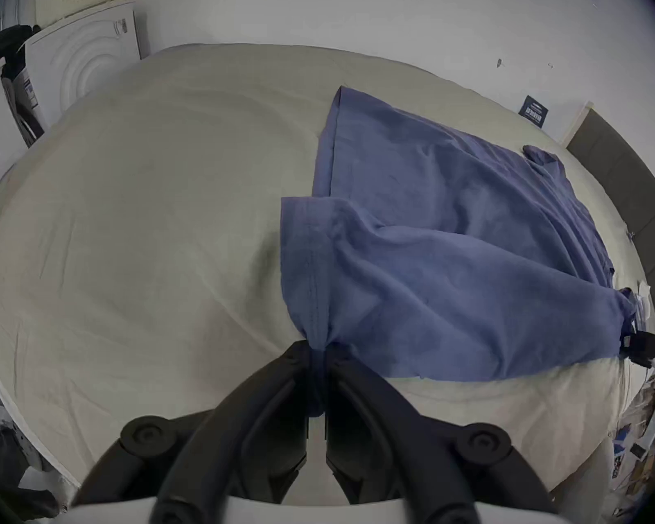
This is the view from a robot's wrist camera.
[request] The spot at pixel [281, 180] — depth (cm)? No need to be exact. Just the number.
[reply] 19
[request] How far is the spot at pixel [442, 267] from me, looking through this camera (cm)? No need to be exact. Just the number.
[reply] 18
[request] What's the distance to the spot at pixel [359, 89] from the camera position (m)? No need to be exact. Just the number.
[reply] 0.35
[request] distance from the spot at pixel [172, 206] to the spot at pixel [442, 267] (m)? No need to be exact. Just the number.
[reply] 0.23
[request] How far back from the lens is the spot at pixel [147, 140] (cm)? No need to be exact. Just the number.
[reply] 20
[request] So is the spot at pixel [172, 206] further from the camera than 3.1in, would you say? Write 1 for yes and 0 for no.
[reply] 1
